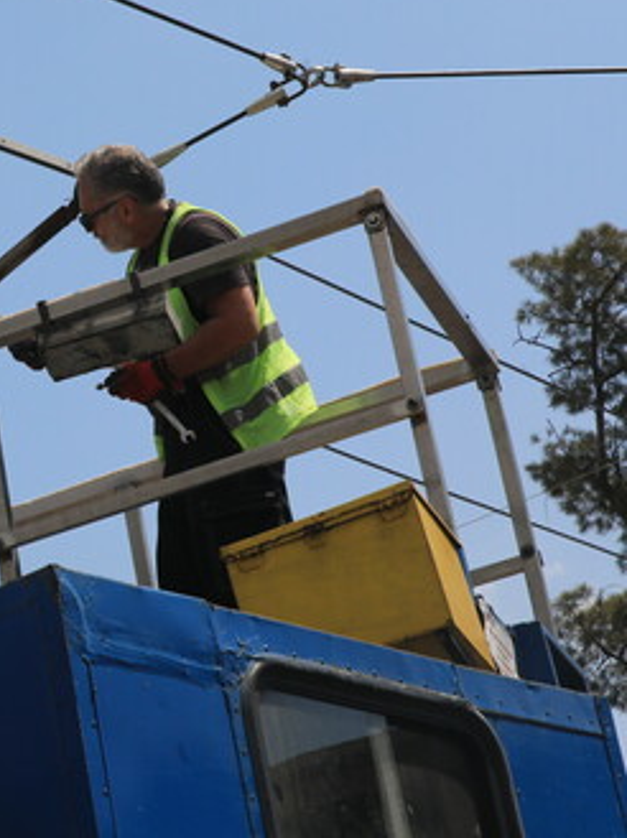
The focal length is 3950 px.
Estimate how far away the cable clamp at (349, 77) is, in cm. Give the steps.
Edge pixels: (323, 74), (375, 79)
Physical size ≈ 22.0 cm
Apparent size = √((375 − 323)² + (79 − 74)²) = 52 px
Depth = focal length × physical size ÷ apparent size = 3950 × 22.0 ÷ 52 = 1671.2 cm
